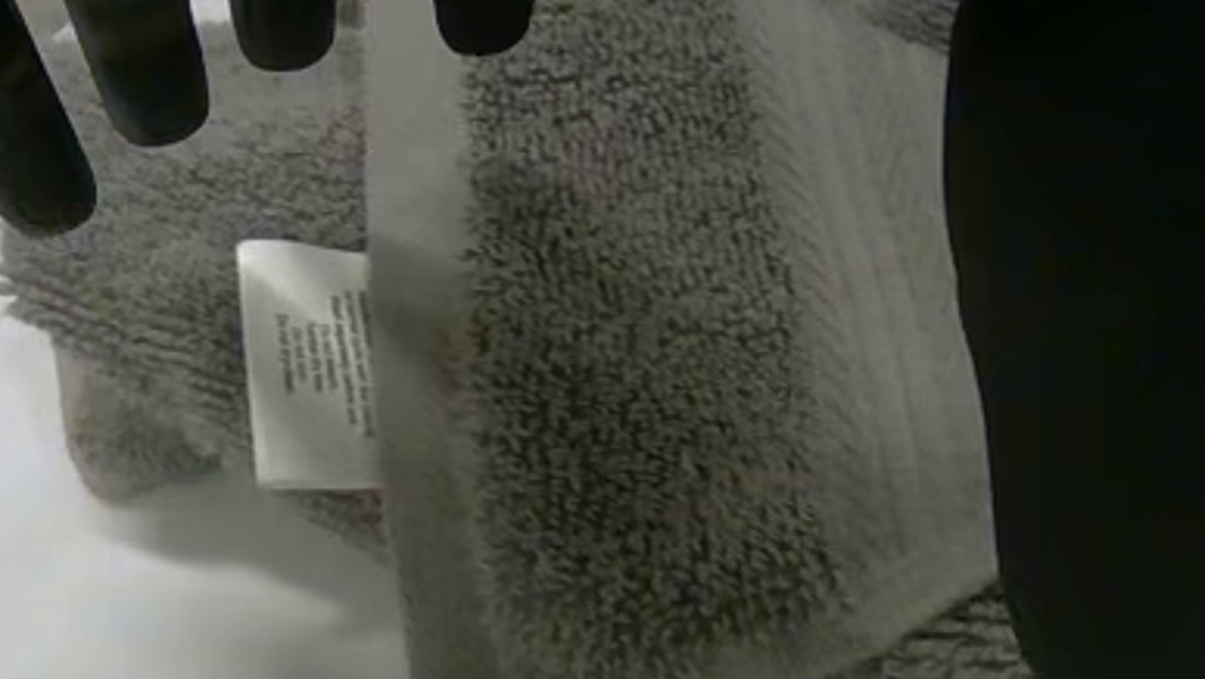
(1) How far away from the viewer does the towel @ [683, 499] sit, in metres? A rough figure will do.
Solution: 0.17 metres
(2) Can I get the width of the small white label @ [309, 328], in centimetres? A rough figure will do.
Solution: 2 centimetres
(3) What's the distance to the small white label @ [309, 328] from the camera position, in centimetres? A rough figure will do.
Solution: 20 centimetres
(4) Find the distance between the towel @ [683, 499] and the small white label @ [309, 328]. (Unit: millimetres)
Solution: 70 millimetres
